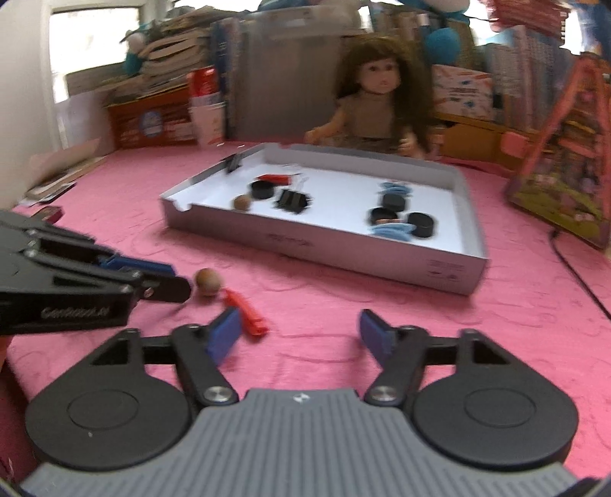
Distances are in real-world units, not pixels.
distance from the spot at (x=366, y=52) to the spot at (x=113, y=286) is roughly 0.442 m
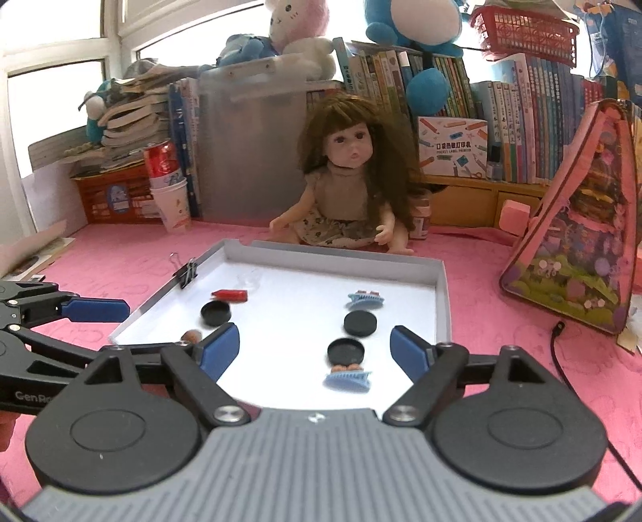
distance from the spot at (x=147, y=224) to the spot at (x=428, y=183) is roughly 0.591 m
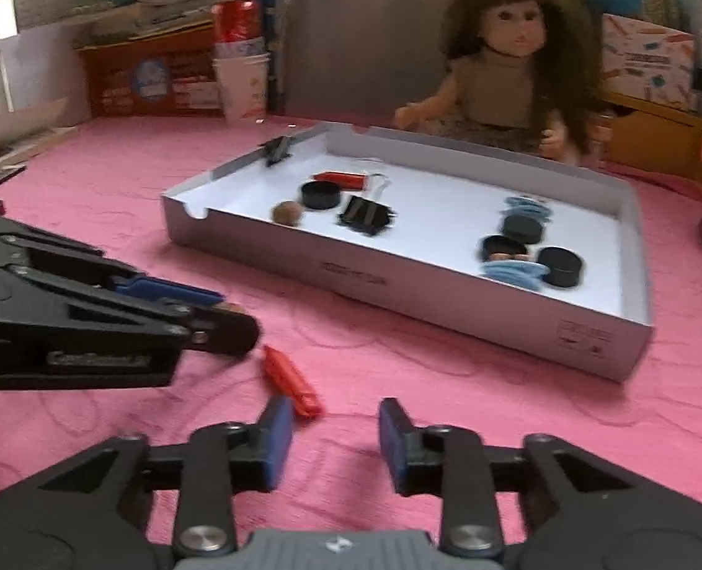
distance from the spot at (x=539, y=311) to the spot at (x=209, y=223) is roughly 0.194 m
